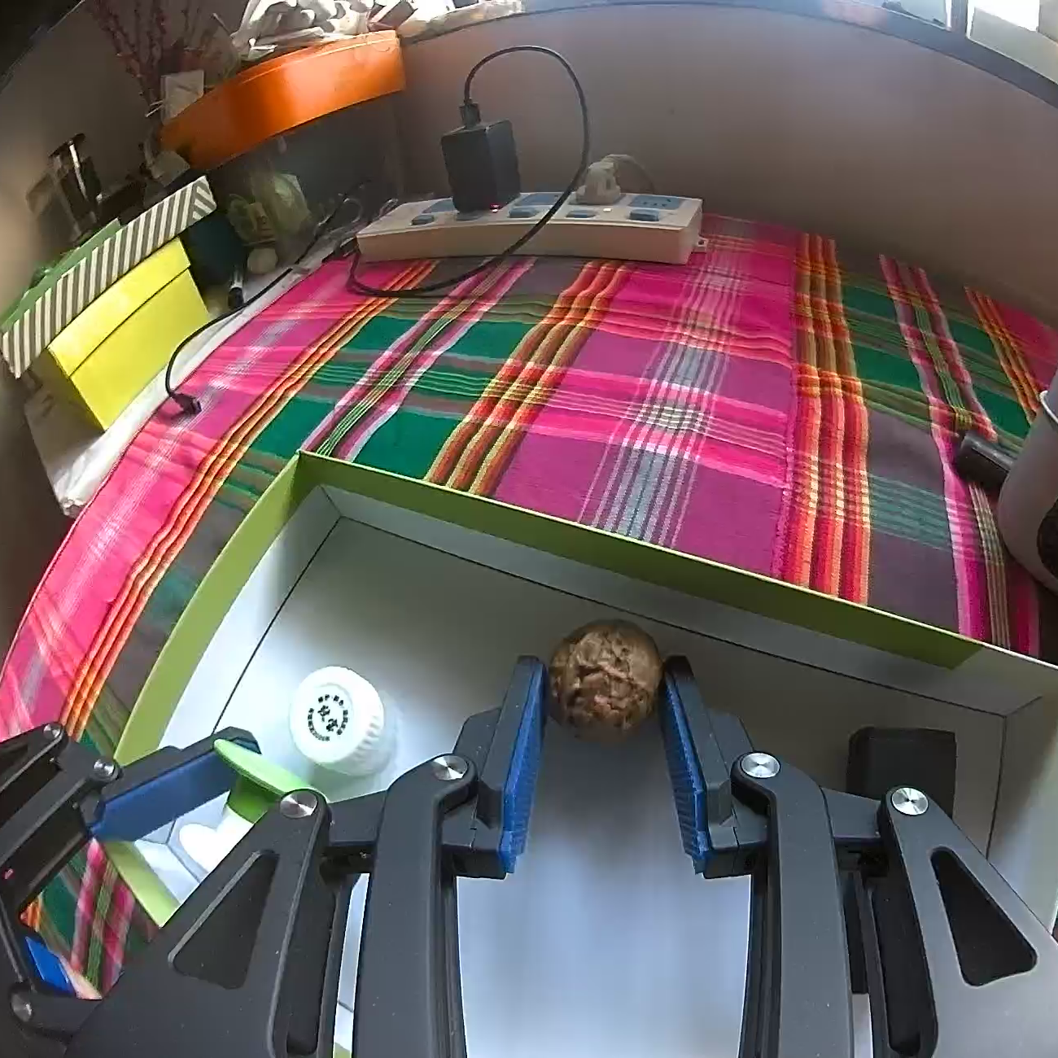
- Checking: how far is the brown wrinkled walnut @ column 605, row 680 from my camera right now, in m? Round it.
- 0.11 m
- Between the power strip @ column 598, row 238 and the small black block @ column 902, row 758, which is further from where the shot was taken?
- the power strip
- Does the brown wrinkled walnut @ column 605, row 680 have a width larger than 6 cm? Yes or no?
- no
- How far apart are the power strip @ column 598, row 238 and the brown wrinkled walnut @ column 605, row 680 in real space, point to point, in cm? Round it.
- 27 cm
